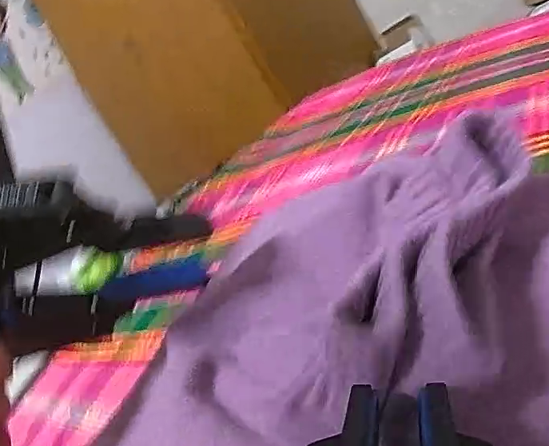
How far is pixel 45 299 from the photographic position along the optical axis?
24.5 centimetres

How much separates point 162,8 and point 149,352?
115.6 centimetres

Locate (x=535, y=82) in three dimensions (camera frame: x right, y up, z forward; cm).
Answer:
(21.7, 12.7, 36.9)

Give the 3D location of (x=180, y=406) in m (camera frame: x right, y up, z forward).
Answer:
(-0.044, -0.077, 0.200)

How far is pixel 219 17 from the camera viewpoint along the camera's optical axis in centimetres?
118.8

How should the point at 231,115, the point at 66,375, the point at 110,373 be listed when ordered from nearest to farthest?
the point at 110,373, the point at 66,375, the point at 231,115

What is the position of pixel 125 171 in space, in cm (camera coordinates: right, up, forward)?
(-58.3, 20.2, 183.0)

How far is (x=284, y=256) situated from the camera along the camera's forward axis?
0.251 metres

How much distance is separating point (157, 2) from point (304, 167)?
101.0 centimetres

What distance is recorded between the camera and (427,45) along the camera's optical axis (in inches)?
57.31

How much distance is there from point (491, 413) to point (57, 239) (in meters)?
0.178

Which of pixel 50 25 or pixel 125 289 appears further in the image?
pixel 50 25

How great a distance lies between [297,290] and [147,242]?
2.91 inches

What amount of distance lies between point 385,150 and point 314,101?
39.4cm

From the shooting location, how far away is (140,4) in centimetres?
129.9

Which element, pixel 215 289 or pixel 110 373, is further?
pixel 110 373

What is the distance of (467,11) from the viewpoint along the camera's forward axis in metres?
1.346

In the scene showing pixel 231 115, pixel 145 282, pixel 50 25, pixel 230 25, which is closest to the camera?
pixel 145 282

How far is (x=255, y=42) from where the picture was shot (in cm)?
121.2

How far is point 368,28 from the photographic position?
1.570 m

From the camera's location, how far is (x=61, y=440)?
345 mm

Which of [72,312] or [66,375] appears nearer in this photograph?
[72,312]

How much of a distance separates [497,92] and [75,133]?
64.56 inches
